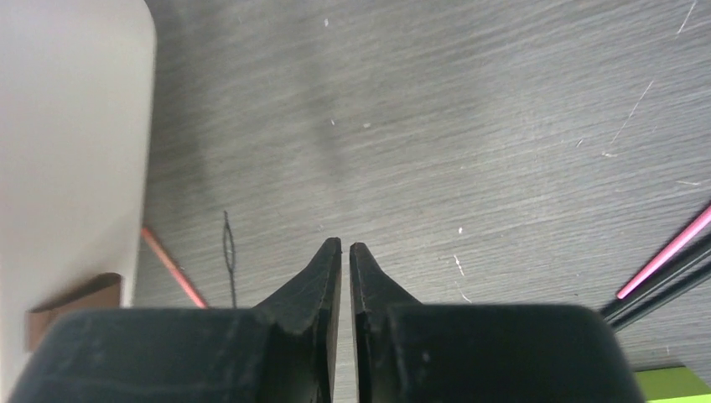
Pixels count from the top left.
Between pixel <49, 256> and pixel <213, 175>, which is further from where the shot was taken? Pixel <213, 175>.
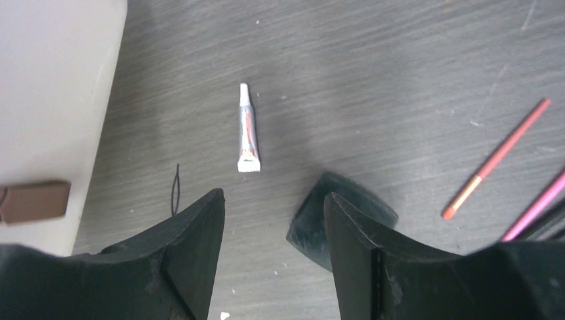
Between pixel <196, 297> and pixel <458, 122>, which is further from where the shot was taken? Pixel <458, 122>.
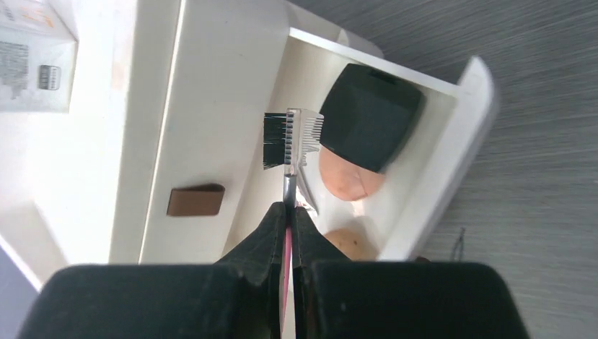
Between pixel <511, 26> and pixel <410, 223>, which is further from where the shot was taken? Pixel <511, 26>.
